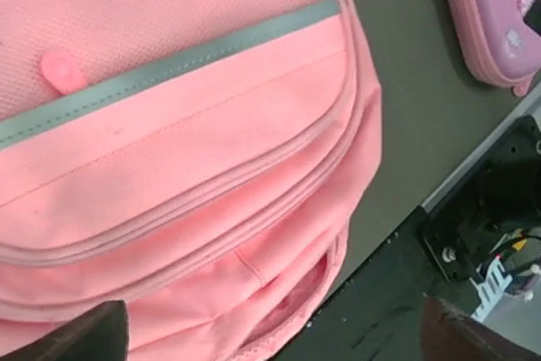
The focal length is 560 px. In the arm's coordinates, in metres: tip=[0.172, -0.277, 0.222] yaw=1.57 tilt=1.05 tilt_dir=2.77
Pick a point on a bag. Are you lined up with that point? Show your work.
Bag: at (91, 115)
Spot straight below the gripper: (138, 302)
Gap right in the image ~ -0.026 m
Gap up in the image ~ 0.076 m
Image right, in the arm's axes = (cos(yaw), sin(yaw)) = (cos(1.57), sin(1.57)) = (0.001, 1.000)
Image up, in the arm's axes = (-sin(yaw), cos(yaw)) = (-1.000, 0.001)
Move = gap right * image right + gap up * image up = -0.026 * (0.001, 1.000) + 0.076 * (-1.000, 0.001) = (-0.076, -0.026) m
Goal = tip + move = (0.172, -0.277) + (-0.076, -0.026) = (0.096, -0.303) m
Length of the move = sqrt((-0.076)**2 + (-0.026)**2) = 0.080 m
Lined up (within 0.02 m)? 0.080 >= 0.02, so no
